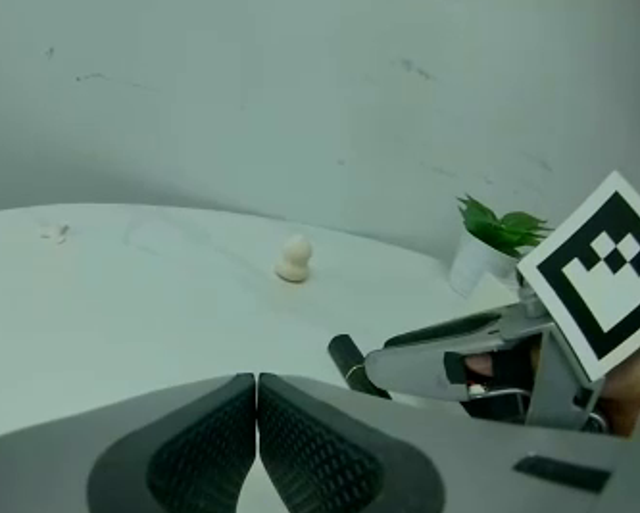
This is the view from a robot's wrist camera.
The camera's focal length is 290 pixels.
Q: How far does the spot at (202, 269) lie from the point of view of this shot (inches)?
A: That's 12.3 in.
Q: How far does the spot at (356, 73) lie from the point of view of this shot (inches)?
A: That's 16.2 in.
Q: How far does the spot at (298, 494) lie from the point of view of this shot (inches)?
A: That's 3.3 in.
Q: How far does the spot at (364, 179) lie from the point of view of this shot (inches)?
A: That's 20.1 in.
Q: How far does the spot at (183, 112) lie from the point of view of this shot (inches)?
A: That's 14.5 in.
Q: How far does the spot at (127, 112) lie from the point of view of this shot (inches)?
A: That's 13.4 in.
